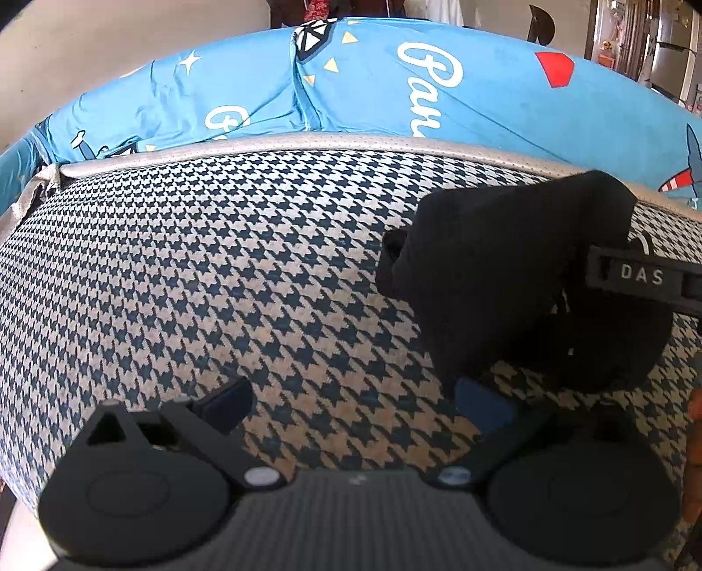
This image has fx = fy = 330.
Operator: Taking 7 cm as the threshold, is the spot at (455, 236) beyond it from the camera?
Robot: Yep
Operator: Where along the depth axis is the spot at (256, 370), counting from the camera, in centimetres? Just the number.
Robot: 20.7
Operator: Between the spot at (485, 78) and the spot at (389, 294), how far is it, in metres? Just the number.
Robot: 0.311
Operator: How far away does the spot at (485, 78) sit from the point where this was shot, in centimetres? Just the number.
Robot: 31.3
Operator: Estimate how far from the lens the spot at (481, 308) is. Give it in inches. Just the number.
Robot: 6.2
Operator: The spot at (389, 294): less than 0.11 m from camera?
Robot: Nope
